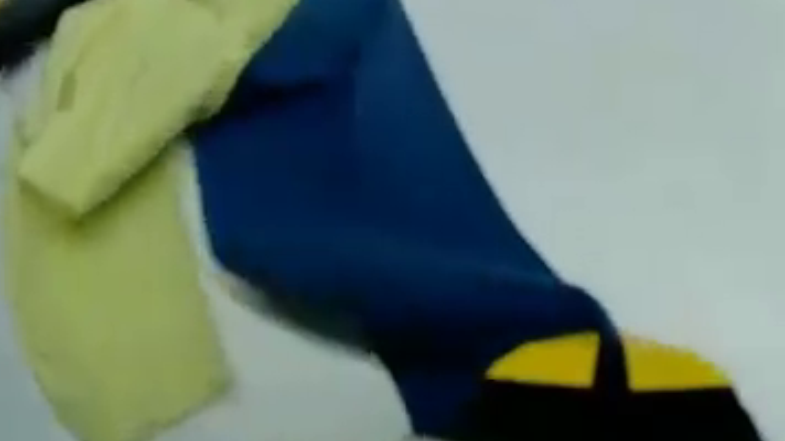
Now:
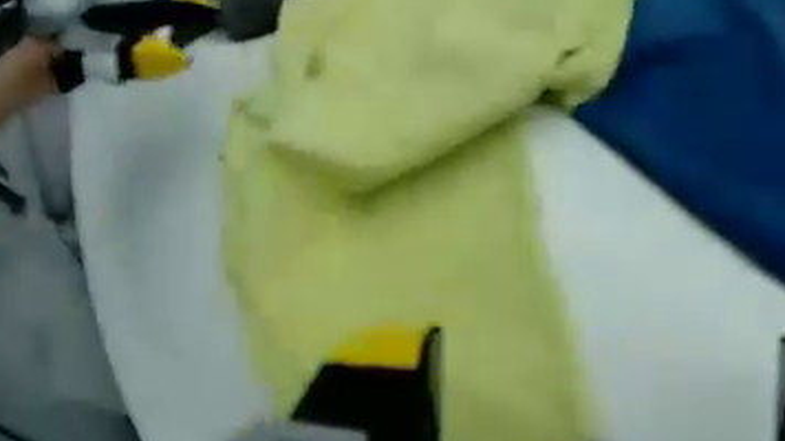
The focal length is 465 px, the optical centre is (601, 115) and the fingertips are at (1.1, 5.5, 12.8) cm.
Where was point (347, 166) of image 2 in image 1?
[60, 199]
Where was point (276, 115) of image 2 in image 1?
[32, 139]
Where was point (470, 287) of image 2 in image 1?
[144, 298]
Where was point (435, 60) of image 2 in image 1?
[136, 97]
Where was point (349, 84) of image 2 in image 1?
[82, 114]
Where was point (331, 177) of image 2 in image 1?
[57, 204]
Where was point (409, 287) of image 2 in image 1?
[104, 301]
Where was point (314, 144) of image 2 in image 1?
[42, 176]
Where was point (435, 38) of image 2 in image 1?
[141, 75]
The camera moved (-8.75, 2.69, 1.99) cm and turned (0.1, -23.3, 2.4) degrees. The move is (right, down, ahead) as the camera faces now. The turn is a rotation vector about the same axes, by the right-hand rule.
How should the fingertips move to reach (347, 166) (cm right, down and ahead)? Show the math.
Same point in image 1: (60, 199)
Lens distortion: too large to triangulate
Depth ≈ 18.0 cm
Right of the camera ≈ -11.1 cm
Down from the camera ≈ 2.2 cm
Offset = (right, down, depth) - fingertips = (-11.1, 2.2, 18.0) - (1.1, 5.5, 12.8) = (-12.2, -3.3, 5.2) cm
Between the fingers? no
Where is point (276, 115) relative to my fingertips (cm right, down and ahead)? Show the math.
Same point in image 1: (32, 139)
Lens distortion: too large to triangulate
Depth ≈ 22.7 cm
Right of the camera ≈ -19.3 cm
Down from the camera ≈ 0.0 cm
Offset = (right, down, depth) - fingertips = (-19.3, 0.0, 22.7) - (1.1, 5.5, 12.8) = (-20.4, -5.5, 9.9) cm
Between the fingers? no
